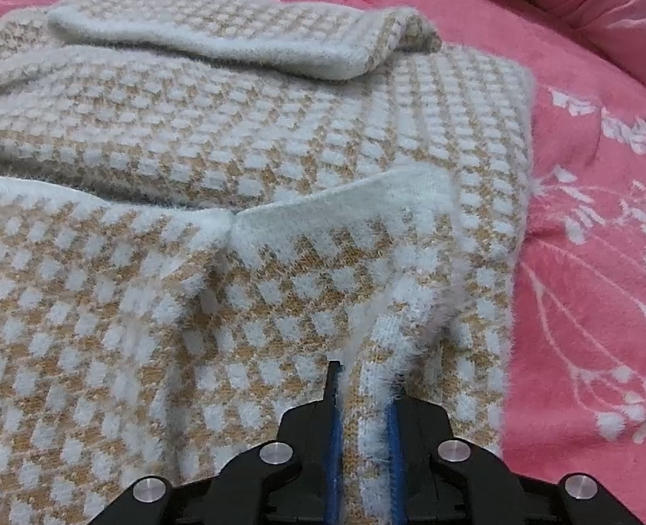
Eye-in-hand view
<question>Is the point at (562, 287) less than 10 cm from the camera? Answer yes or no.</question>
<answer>no</answer>
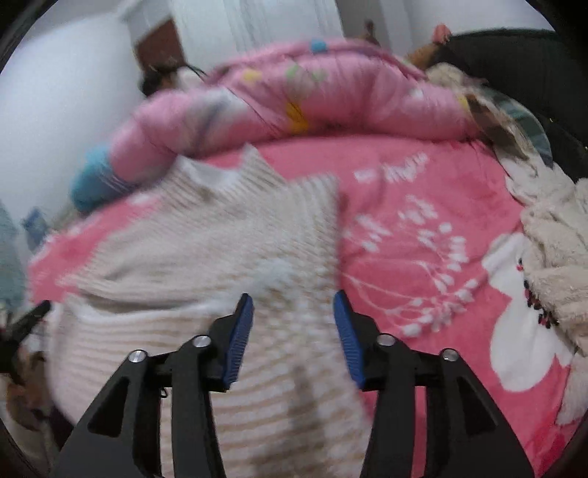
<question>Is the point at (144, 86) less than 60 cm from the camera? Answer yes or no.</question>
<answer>no</answer>
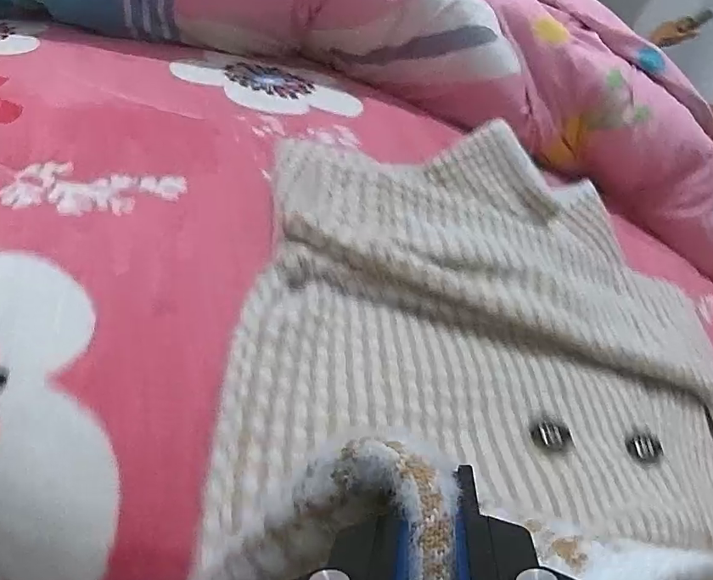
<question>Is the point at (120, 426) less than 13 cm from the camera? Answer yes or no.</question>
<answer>no</answer>
